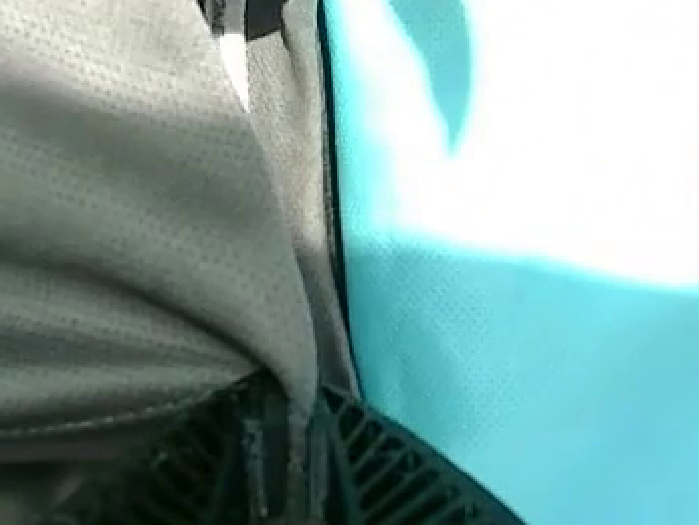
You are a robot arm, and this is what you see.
The range from the camera to the spot at x=408, y=26 is 184 millimetres.
As the crow flies, the spot at x=408, y=26 to the teal shirt at x=595, y=292 is 67 millimetres.
The range from the camera to the teal shirt at x=595, y=292 is 190 millimetres.
Seen from the camera, of the spot at x=494, y=42 and the spot at x=22, y=123 the further one is the spot at x=494, y=42.
Ranking the spot at x=519, y=64 and the spot at x=430, y=468 by depth, the farther comes out as the spot at x=519, y=64.
The distance separating the spot at x=515, y=201 and the spot at x=519, y=64 is roughly 28 millimetres.
Looking through the camera, the spot at x=616, y=123 is about 189 millimetres away.
